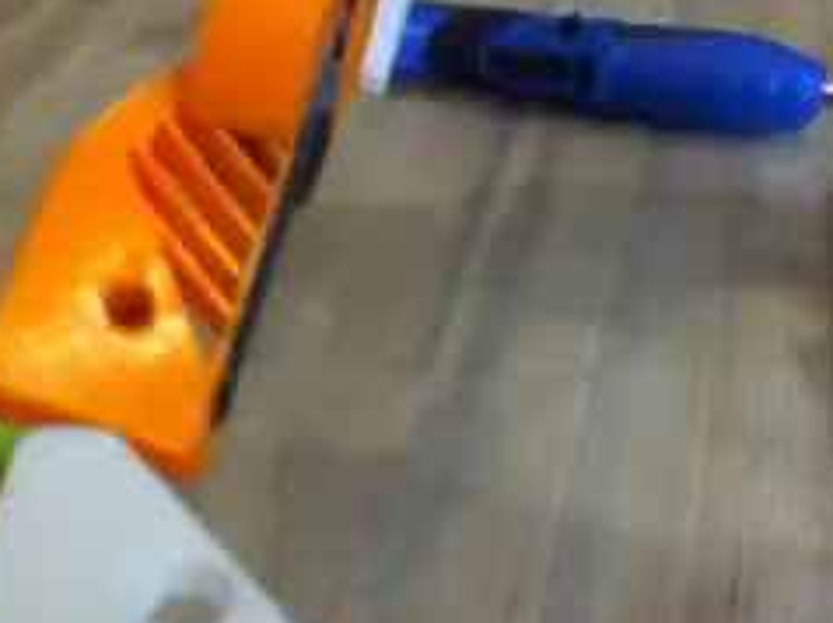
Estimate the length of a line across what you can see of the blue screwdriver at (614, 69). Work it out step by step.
Physical size ≈ 4.4 cm
Opposite edges: (609, 117), (619, 23)
Apparent size = √((619 - 609)² + (117 - 23)²) = 95 px
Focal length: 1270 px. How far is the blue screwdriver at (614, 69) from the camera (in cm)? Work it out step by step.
Depth = focal length × physical size / apparent size = 1270 × 4.4 / 95 = 58.8 cm
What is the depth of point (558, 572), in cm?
38.5
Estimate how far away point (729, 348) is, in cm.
47.7
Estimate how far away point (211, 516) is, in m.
0.397
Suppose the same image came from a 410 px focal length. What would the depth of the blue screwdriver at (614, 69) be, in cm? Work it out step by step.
Depth = focal length × physical size / apparent size = 410 × 4.4 / 95 = 19.0 cm
